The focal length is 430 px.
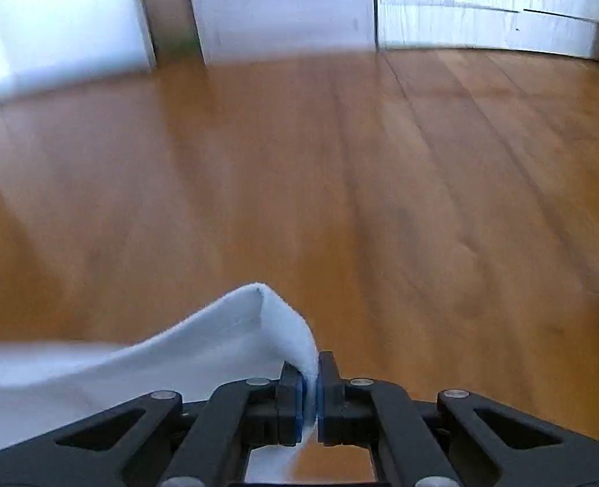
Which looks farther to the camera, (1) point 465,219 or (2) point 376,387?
(1) point 465,219

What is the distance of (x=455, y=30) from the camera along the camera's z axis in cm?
98.2

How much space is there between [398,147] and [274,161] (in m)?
0.18

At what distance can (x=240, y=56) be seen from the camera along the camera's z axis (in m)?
0.98

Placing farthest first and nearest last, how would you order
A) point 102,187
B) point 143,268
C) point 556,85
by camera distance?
point 556,85
point 102,187
point 143,268

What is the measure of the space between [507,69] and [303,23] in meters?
0.50

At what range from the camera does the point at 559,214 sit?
49.2 cm

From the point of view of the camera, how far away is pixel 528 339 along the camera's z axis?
1.207 ft

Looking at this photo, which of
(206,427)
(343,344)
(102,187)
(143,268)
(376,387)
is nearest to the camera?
(206,427)

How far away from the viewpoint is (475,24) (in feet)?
3.16

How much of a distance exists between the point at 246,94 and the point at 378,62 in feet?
1.01

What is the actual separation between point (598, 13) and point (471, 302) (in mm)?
1112

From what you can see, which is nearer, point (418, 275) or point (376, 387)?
point (376, 387)

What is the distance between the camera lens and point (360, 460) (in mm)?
304

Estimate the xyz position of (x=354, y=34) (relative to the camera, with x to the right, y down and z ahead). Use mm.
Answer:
(132, -528, 995)

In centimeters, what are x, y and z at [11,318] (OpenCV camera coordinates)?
(-35.4, 8.7, 44.0)

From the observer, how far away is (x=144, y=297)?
0.45 metres

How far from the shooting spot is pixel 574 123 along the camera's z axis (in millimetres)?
670

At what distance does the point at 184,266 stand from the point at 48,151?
500 mm

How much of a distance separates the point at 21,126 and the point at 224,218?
722mm

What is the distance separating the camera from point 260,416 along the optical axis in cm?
8.6

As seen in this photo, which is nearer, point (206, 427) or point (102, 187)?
point (206, 427)

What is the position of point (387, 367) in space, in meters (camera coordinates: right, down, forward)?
(0.077, 0.109, 0.365)
